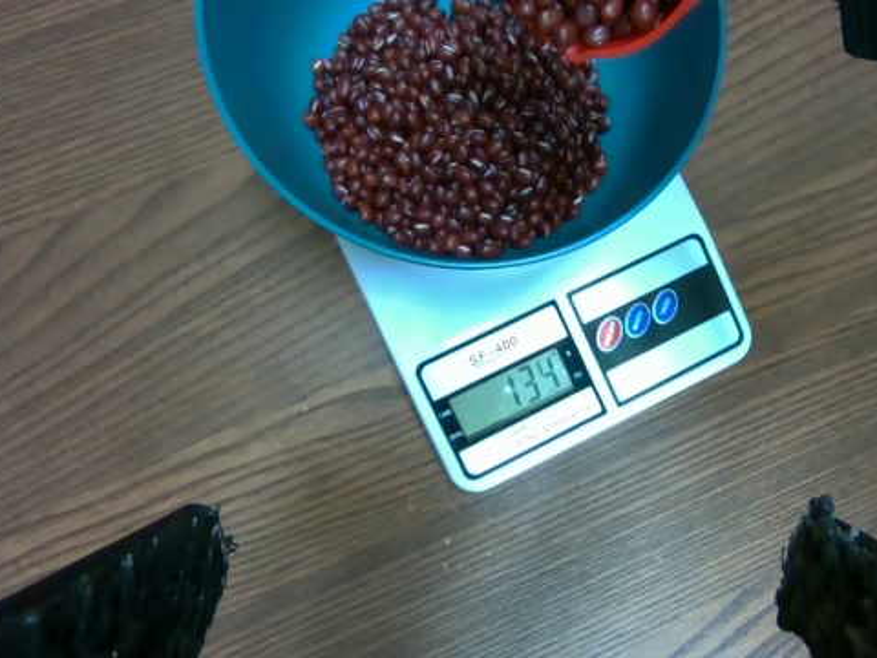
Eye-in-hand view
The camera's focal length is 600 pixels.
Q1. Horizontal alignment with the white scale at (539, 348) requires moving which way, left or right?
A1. right

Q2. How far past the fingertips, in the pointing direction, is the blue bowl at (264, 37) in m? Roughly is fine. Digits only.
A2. 0.16

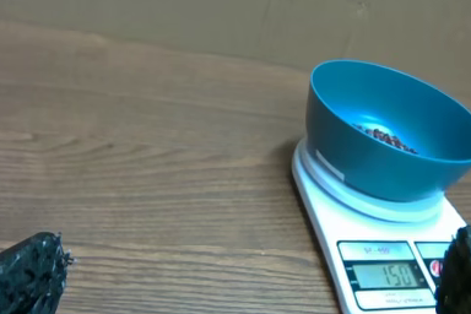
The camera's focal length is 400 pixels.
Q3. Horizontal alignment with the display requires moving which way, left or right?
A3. right

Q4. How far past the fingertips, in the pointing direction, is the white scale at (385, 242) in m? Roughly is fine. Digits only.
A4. 0.18

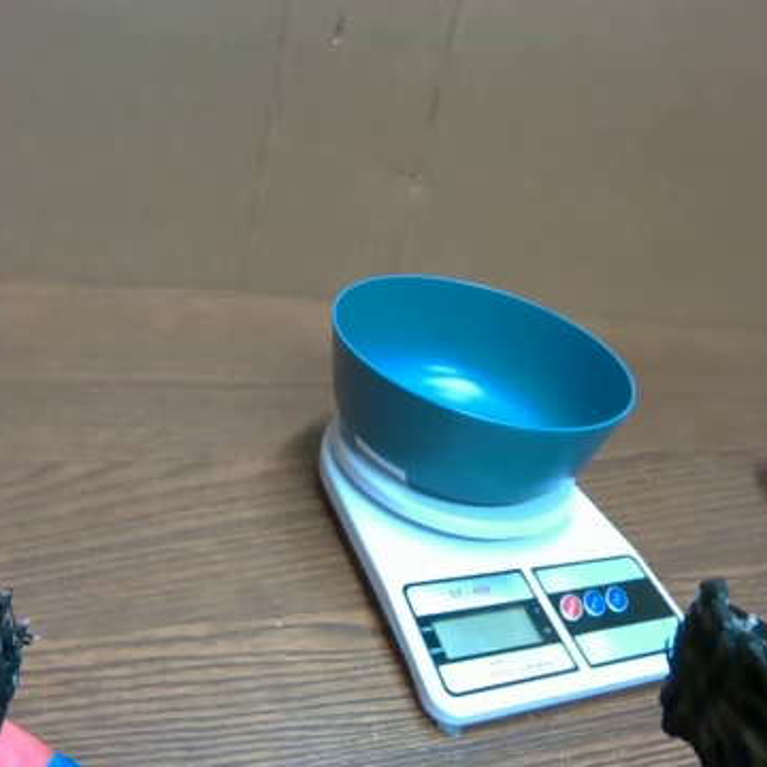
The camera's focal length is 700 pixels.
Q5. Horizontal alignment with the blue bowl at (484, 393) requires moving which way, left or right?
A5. right

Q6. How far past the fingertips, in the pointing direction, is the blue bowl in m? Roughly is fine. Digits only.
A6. 0.33

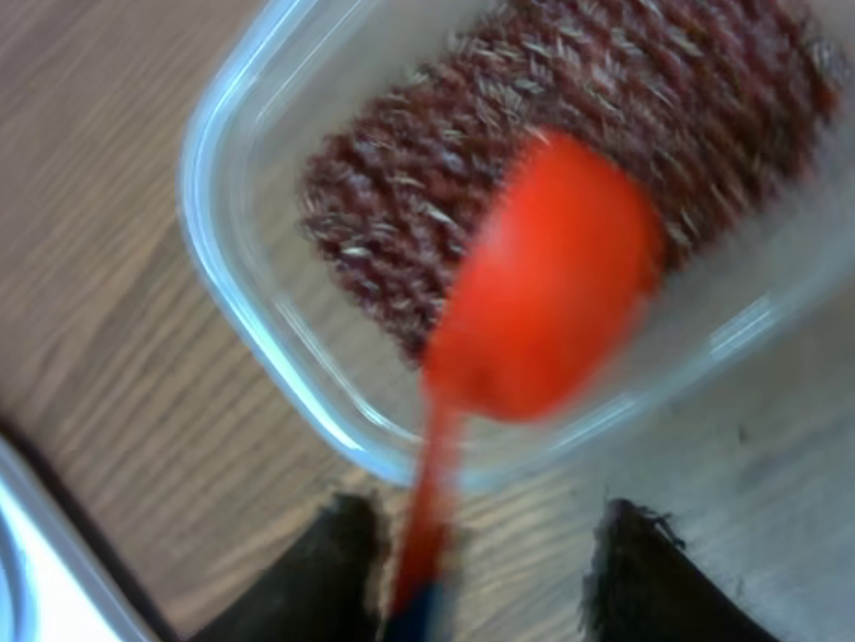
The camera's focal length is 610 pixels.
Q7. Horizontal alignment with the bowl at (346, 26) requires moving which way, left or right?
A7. left

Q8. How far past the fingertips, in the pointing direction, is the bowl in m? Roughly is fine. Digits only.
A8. 0.15

